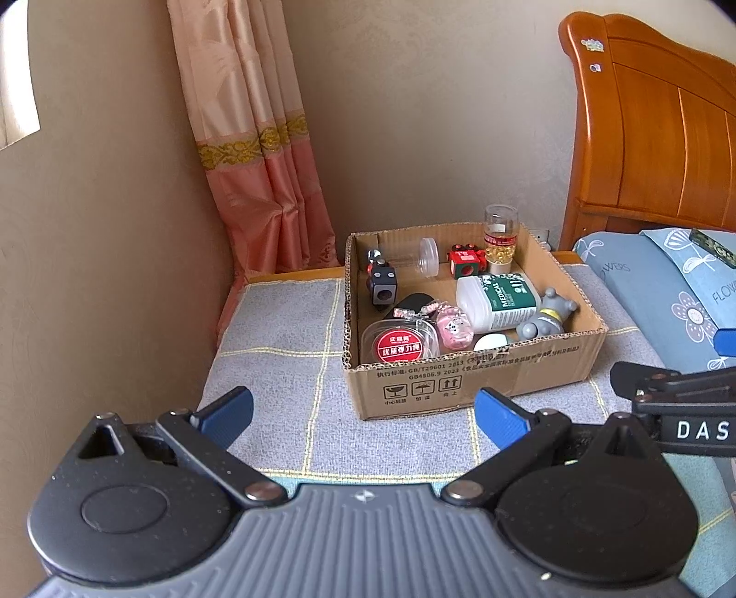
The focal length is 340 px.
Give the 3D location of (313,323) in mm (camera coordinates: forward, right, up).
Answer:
(426, -64, -17)

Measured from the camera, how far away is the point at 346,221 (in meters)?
1.025

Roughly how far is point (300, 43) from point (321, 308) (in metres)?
0.752

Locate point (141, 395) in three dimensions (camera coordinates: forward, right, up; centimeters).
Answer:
(48.5, -38.1, -14.8)

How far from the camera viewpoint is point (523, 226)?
1.444 ft

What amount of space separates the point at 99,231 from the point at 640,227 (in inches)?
47.30

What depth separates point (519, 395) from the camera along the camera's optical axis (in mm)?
313

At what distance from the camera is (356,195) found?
0.971 meters

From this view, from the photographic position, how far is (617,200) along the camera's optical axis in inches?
26.46

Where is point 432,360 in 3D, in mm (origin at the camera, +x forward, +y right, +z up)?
(266, 53, -40)

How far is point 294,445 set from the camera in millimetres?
300

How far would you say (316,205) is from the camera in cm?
78.9

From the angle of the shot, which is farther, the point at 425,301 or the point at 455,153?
the point at 455,153

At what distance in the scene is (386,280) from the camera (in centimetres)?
38.2

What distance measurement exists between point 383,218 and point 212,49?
2.257 ft

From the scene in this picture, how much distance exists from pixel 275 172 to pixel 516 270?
482 mm

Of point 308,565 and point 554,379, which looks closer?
point 308,565

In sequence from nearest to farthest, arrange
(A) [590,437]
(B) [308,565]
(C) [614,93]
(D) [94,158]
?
1. (B) [308,565]
2. (A) [590,437]
3. (D) [94,158]
4. (C) [614,93]

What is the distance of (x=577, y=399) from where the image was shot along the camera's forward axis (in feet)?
0.971

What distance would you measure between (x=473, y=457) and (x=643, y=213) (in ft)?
2.793

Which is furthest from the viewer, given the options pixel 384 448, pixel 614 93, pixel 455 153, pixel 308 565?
pixel 455 153

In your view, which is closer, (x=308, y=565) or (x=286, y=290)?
(x=308, y=565)

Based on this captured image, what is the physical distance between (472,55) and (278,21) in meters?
0.490
